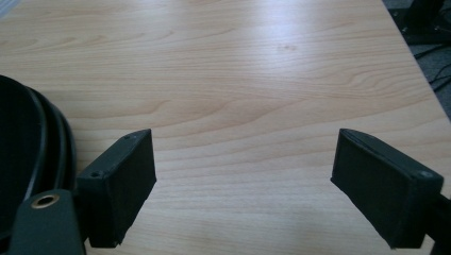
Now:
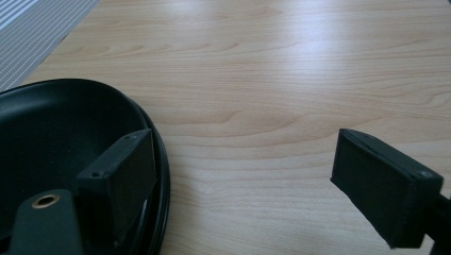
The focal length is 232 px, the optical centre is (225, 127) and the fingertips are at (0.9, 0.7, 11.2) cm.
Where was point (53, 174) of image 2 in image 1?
out of view
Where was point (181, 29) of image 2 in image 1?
[117, 19]
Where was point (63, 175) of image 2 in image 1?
out of view
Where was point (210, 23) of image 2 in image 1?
[147, 12]
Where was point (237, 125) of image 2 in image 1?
[164, 115]
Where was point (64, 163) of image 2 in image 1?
out of view
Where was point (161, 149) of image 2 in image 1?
[72, 145]
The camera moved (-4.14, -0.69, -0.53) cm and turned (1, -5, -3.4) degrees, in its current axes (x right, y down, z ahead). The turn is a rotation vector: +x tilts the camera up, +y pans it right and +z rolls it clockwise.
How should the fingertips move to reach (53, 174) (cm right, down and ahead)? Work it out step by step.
Same point in image 1: out of view, so can't triangulate
Estimated depth ~ 17.4 cm
Right of the camera = (x - centre x) * depth / focal length = (53 - 225) * 17.4 / 232 = -12.9 cm
Down from the camera = (y - centre y) * depth / focal length = (174 - 127) * 17.4 / 232 = 3.5 cm
Offset = (right, down, depth) - fingertips = (-12.9, 3.5, 17.4) - (0.9, 0.7, 11.2) = (-13.8, 2.8, 6.2) cm
If I closed now, would that point be between the fingertips? no
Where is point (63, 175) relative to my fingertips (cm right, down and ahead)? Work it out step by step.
Same point in image 1: out of view, so can't triangulate
Estimated depth ~ 17.3 cm
Right of the camera ~ -12.2 cm
Down from the camera ~ 3.7 cm
Offset = (right, down, depth) - fingertips = (-12.2, 3.7, 17.3) - (0.9, 0.7, 11.2) = (-13.1, 3.0, 6.1) cm
If I closed now, would that point be between the fingertips? no
